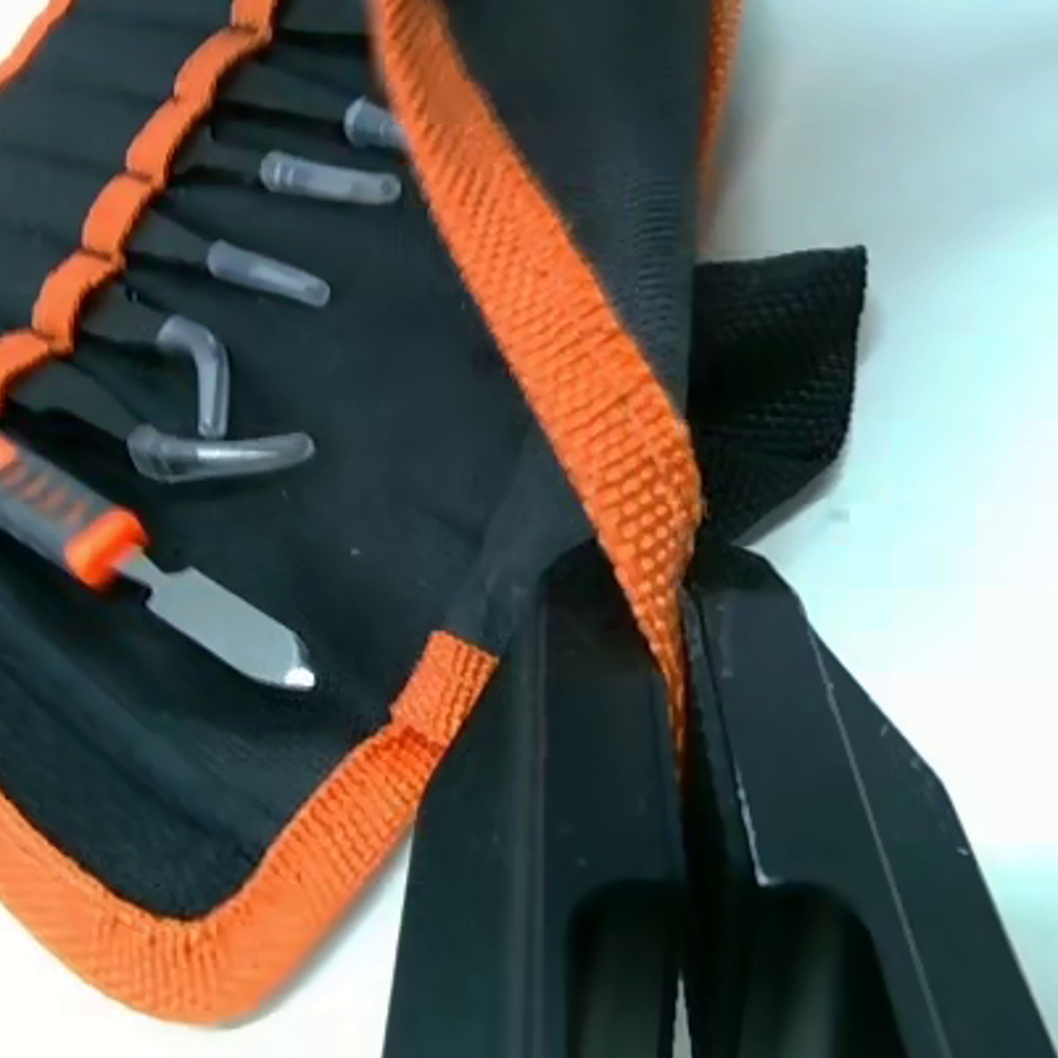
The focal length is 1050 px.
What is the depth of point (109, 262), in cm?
14.8
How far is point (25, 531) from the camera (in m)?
0.12
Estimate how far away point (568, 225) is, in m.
0.10
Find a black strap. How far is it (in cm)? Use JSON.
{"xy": [779, 370], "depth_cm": 10.8}
